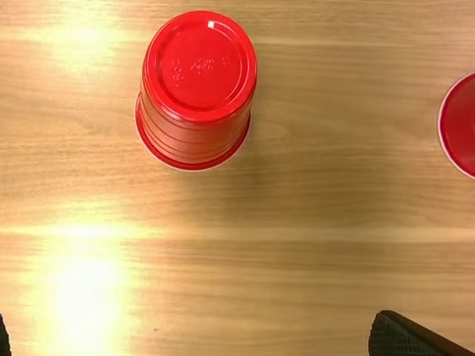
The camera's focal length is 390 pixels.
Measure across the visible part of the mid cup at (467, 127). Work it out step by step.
Actual size ≈ 8.5 cm
Endpoints: (467, 76), (467, 175)
Size in pixels = 175 − 76 = 99 px
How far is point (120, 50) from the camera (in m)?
0.319
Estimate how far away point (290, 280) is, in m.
0.326
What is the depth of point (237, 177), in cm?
32.4
